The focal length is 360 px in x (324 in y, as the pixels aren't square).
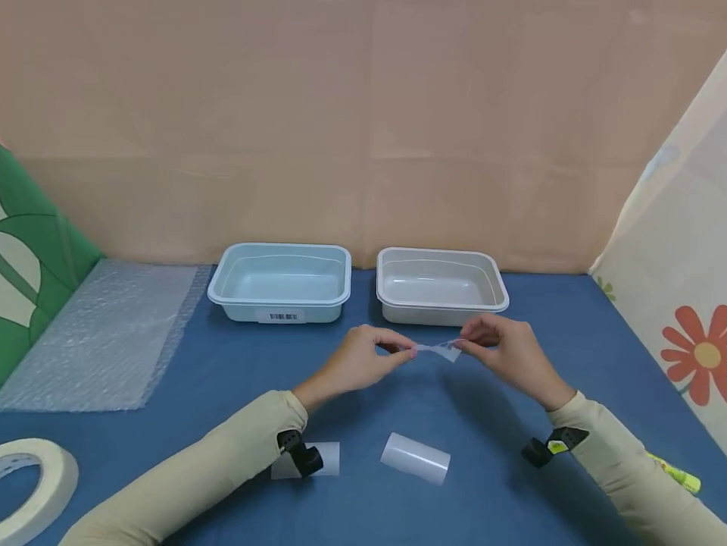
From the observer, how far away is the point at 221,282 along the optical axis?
0.626 metres

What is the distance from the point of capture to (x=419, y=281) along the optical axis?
2.291ft

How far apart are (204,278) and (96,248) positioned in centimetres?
22.0

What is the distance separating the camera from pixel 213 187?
61.6cm

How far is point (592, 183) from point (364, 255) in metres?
0.450

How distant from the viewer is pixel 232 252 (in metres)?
0.648

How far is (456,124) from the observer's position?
1.755 ft

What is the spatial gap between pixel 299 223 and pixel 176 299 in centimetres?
26.7

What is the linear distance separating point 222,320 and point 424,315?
346 mm

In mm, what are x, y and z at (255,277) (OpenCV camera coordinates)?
(-190, 10, 642)

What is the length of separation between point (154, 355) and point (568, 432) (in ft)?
1.898

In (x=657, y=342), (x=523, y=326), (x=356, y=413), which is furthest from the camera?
(x=657, y=342)

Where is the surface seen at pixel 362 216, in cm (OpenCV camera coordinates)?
(-0.1, -11.3, 64.7)

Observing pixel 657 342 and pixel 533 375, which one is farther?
pixel 657 342

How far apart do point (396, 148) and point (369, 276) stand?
301 millimetres

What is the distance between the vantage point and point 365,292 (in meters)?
0.720

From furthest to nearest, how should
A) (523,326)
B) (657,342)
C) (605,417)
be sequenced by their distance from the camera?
(657,342), (523,326), (605,417)

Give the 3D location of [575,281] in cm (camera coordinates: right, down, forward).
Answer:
(47.3, 2.1, 77.7)

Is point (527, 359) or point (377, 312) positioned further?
point (377, 312)

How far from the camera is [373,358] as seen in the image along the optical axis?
1.429 feet

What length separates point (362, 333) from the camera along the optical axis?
455mm

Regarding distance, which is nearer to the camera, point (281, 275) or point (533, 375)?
point (533, 375)

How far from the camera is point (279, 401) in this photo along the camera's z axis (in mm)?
389
